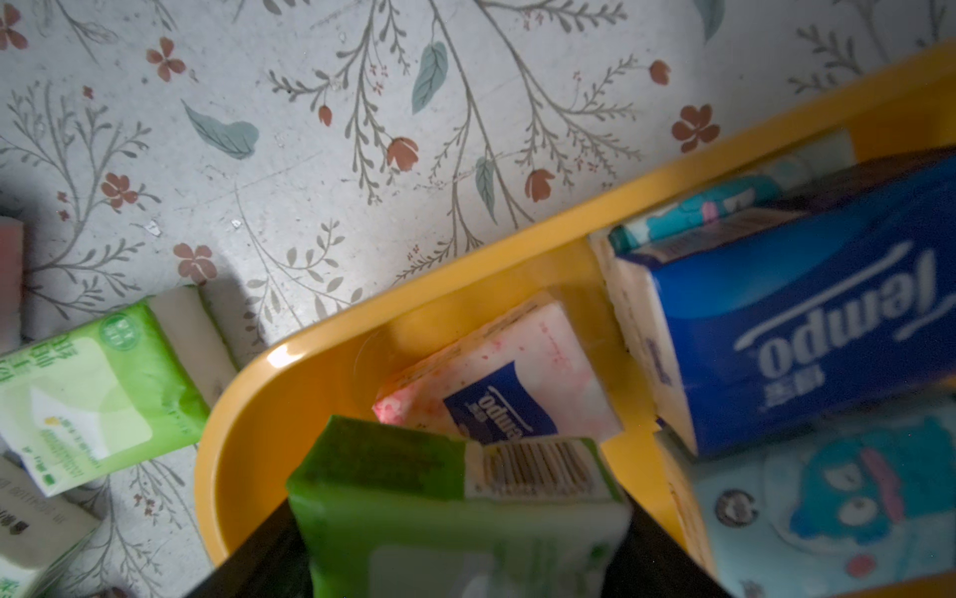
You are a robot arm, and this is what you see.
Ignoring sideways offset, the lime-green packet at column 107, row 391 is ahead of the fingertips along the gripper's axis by 2.9 cm.
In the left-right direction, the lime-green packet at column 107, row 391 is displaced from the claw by 12.9 cm to the left.
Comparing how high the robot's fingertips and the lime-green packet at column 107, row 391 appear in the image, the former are lower.
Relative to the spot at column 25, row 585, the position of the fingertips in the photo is higher.
